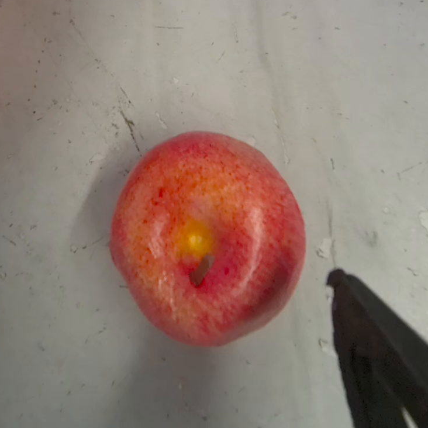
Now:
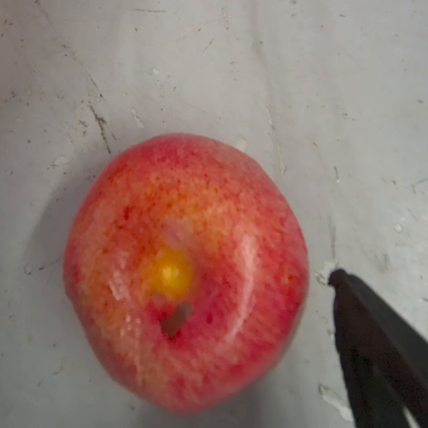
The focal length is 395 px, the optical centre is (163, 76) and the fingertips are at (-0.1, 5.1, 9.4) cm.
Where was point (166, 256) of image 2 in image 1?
[192, 226]
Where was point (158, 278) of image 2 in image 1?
[185, 243]
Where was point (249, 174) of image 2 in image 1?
[256, 161]
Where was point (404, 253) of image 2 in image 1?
[390, 230]
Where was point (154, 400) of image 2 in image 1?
[184, 335]
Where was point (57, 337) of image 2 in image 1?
[99, 302]
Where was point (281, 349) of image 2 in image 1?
[283, 295]
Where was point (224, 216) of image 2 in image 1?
[236, 193]
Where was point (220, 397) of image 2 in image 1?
[236, 331]
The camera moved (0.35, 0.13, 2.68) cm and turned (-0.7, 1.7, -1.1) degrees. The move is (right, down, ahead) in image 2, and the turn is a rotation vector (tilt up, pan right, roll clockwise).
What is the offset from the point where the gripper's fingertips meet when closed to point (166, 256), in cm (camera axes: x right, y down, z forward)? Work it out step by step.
Same point in image 1: (192, 226)
Lens distortion: small
Corrected for the turn = (192, 226) rotated by (0.7, -1.7, 1.1) degrees = (177, 221)
Disparity in y = 221 - 256 = -35 px
Pixels from centre = 221 - 76 = 145 px
Depth = (focal length * move down - pixels from centre * move ahead) / disparity = (395 * 0.13 - 145 * 2.68) / (-35) = (51.35 - 388.6) / (-35) = -337.25 / (-35) = 9.6 cm
Right of the camera ~ 0.1 cm
Down from the camera ~ 4.1 cm
Offset = (right, down, depth) - fingertips = (0.1, 4.1, 9.6) - (-0.1, 5.1, 9.4) = (0.2, -1.0, 0.2) cm
Between the fingers? maybe
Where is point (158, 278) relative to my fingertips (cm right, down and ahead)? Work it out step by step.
Same point in image 1: (185, 243)
Lens distortion: small
Corrected for the turn = (185, 243) rotated by (0.7, -1.7, 1.1) degrees = (170, 237)
Disparity in y = 237 - 278 = -41 px
Pixels from centre = 237 - 76 = 161 px
Depth = (focal length * move down - pixels from centre * move ahead) / disparity = (395 * 0.13 - 161 * 2.68) / (-41) = (51.35 - 431.48) / (-41) = -380.13 / (-41) = 9.3 cm
Right of the camera ~ -0.1 cm
Down from the camera ~ 4.4 cm
Offset = (right, down, depth) - fingertips = (-0.1, 4.4, 9.3) - (-0.1, 5.1, 9.4) = (0.0, -0.7, -0.1) cm
Between the fingers? yes
